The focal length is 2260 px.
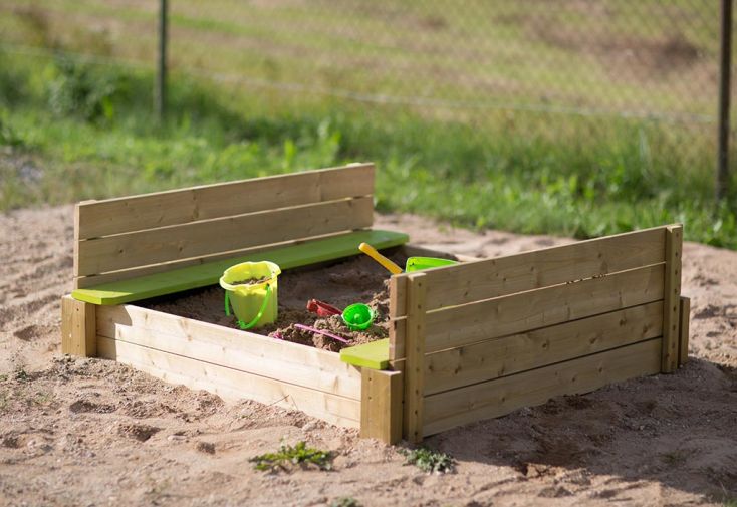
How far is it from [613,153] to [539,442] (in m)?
8.23

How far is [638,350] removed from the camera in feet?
30.5

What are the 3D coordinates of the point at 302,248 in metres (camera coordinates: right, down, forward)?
(-0.33, -0.03, 11.34)

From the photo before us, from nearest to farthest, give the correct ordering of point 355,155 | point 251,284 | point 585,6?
point 251,284
point 355,155
point 585,6

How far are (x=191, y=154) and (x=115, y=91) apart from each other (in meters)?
3.03

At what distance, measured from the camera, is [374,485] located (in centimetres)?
711

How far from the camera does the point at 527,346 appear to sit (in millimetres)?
8430

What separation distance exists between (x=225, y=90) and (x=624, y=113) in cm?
558

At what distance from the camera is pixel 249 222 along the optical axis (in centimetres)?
1095

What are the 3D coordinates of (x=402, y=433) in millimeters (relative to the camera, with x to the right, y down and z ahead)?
(115, 615, 7738)

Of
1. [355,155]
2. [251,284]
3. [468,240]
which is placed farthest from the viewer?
[355,155]

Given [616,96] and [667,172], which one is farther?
[616,96]

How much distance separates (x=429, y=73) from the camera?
874 inches

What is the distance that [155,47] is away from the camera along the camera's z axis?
2312cm

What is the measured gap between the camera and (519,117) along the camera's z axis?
17.6 metres

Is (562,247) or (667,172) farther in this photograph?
(667,172)

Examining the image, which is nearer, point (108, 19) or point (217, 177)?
point (217, 177)

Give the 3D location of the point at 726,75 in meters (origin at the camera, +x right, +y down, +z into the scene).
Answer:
(2.21, -1.10, 13.96)

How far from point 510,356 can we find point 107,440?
59.9 inches

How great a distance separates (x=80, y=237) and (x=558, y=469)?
283cm

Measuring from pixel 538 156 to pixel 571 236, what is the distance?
292 centimetres

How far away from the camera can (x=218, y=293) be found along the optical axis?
34.1 feet

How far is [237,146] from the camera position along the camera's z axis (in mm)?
17422
